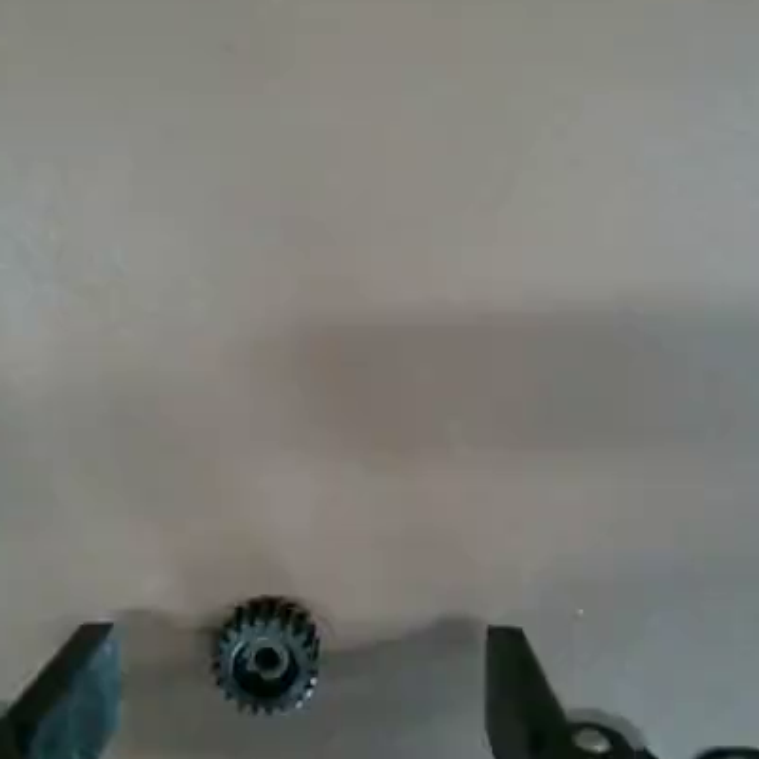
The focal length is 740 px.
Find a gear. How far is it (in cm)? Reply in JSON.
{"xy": [267, 644], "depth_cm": 14.9}
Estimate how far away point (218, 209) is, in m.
0.148
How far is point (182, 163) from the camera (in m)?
0.147
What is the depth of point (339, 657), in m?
0.159
